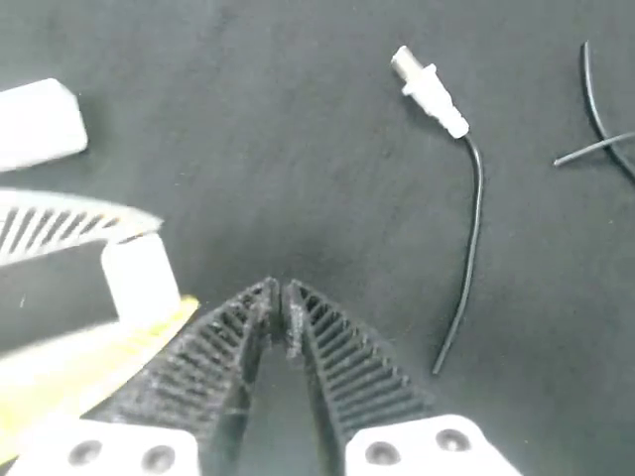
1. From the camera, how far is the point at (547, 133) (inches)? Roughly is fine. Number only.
10
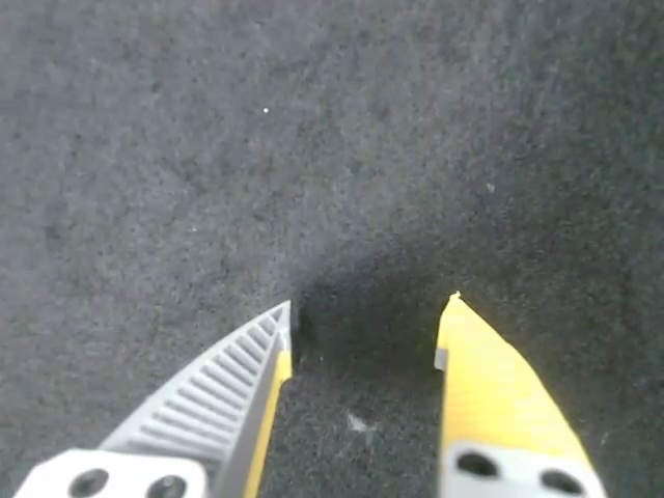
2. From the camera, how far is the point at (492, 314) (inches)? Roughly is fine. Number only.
5
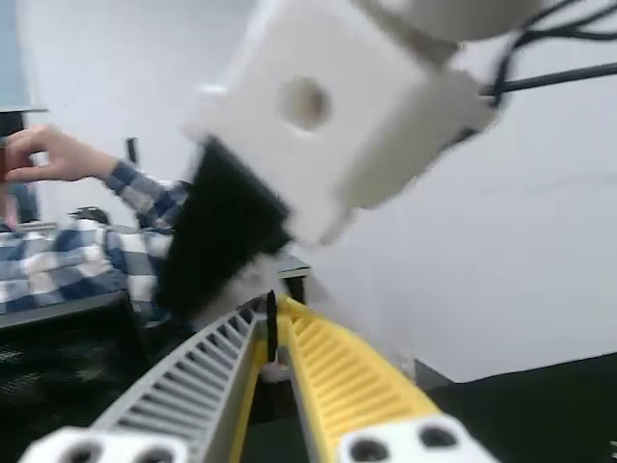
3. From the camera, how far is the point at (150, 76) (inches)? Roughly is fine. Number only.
71
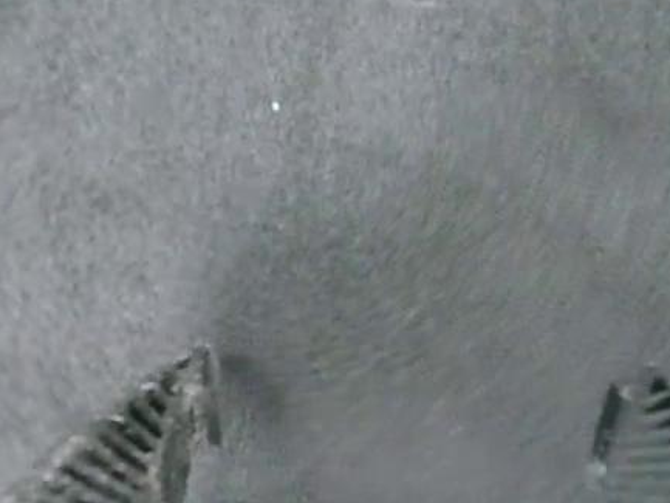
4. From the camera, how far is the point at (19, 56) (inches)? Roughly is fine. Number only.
4
